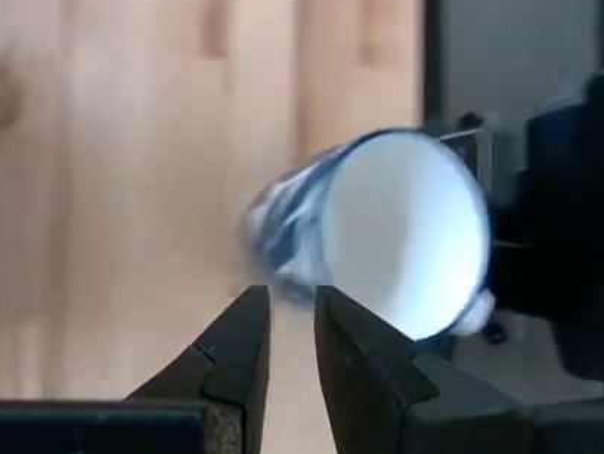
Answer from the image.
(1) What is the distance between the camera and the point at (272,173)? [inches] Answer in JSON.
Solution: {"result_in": 11.0}
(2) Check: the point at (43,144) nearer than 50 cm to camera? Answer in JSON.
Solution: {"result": true}
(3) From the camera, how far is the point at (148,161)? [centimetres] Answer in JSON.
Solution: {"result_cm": 24.8}
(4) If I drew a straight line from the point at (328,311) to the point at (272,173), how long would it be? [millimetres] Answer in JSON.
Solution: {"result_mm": 196}
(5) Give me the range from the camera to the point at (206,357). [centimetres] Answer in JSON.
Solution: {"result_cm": 6.9}
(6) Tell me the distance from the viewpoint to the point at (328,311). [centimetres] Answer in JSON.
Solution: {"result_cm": 9.1}
